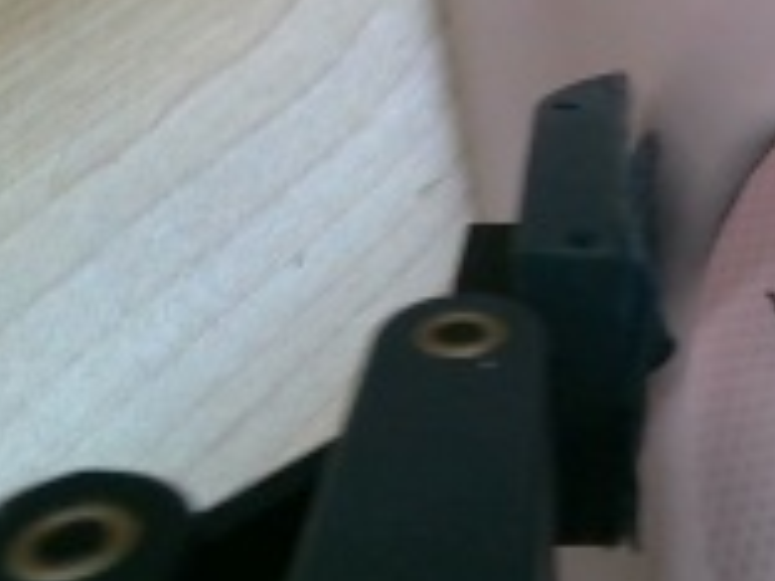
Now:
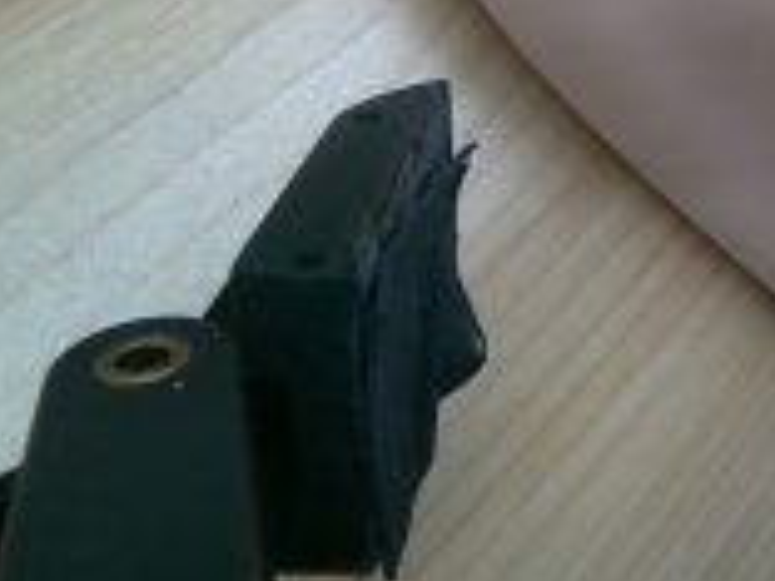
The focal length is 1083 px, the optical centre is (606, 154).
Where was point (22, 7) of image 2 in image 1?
out of view
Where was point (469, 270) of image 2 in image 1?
hidden
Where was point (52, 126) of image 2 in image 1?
out of view
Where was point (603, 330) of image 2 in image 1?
hidden
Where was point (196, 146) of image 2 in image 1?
[133, 214]
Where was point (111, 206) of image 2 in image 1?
[44, 279]
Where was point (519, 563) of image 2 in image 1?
out of view
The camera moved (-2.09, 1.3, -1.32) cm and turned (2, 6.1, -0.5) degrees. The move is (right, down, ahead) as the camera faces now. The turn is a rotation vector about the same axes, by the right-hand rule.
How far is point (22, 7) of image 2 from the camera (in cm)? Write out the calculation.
In image 1: out of view, so can't triangulate
Estimated depth ≈ 14.5 cm
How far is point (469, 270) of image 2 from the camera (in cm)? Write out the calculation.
In image 1: hidden, so can't triangulate
Estimated depth ≈ 15.2 cm
